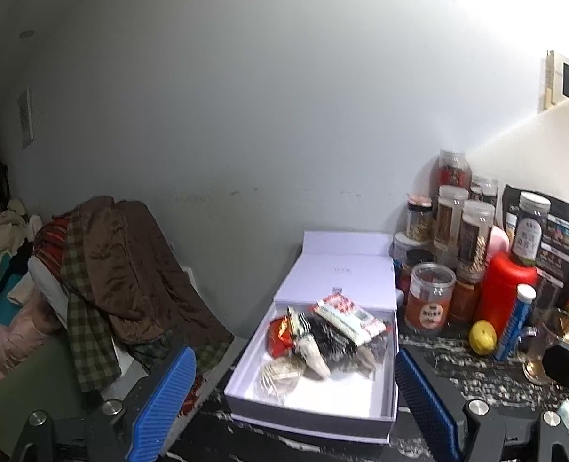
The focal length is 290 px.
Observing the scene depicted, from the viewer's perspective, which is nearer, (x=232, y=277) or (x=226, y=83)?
(x=226, y=83)

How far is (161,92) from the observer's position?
0.78 metres

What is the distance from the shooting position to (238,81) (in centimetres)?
68.1

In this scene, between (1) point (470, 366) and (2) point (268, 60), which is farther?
(2) point (268, 60)

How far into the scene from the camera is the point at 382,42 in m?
0.52

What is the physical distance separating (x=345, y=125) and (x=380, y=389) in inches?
21.49

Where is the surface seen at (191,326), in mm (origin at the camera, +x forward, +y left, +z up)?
(893, 315, -312)

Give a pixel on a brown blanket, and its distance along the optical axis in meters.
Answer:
(138,261), 0.799 meters

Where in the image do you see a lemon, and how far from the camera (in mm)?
[483, 337], 377 mm

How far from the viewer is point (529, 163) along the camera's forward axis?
1.508ft

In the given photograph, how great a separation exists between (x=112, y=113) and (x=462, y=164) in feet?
3.70

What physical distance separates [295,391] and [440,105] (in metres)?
0.63

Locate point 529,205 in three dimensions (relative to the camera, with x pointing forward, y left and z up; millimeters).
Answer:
(341, -391, 57)

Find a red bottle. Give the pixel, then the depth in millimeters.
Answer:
(505, 289), 376 millimeters

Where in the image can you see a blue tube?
(514, 326)

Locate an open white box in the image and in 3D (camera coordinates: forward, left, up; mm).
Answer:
(307, 416), at (300, -28, -225)

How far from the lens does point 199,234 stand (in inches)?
36.08

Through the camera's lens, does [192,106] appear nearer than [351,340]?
No

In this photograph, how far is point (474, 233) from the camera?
41.6 cm

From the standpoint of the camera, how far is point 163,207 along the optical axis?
93.7cm

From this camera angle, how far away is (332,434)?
30.5 centimetres

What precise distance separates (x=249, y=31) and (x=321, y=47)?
200 mm
